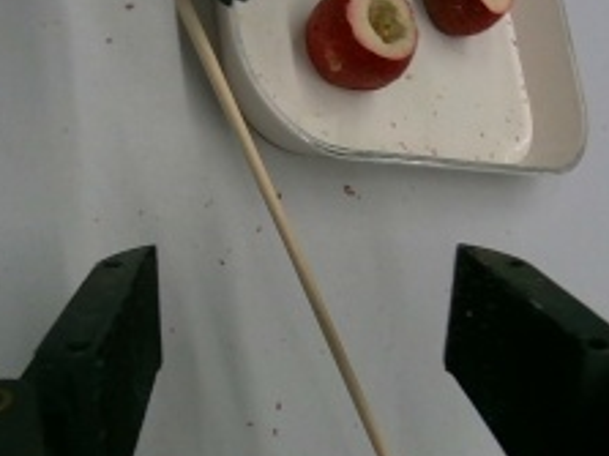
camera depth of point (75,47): 13.5 centimetres
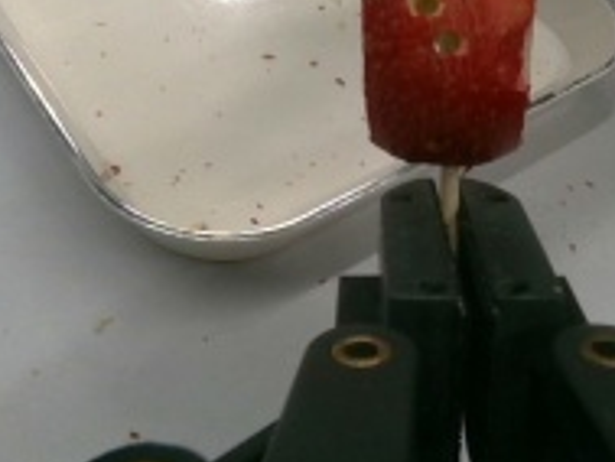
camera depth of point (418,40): 8.0 centimetres
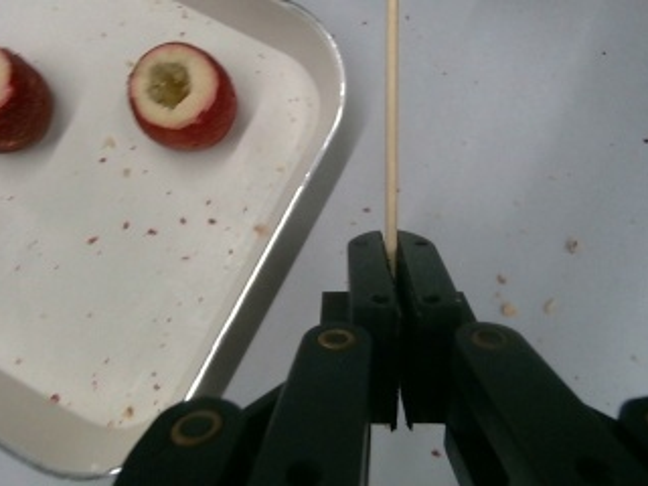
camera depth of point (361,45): 14.8 centimetres
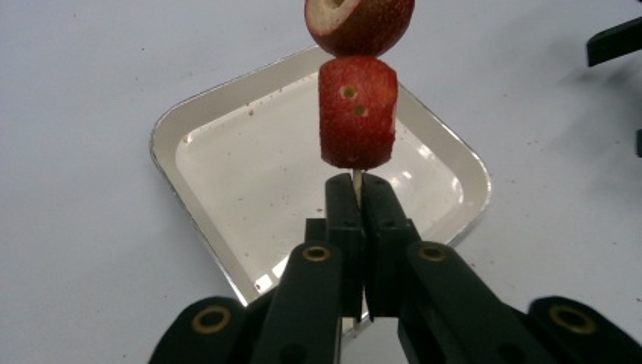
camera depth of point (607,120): 24.6 centimetres
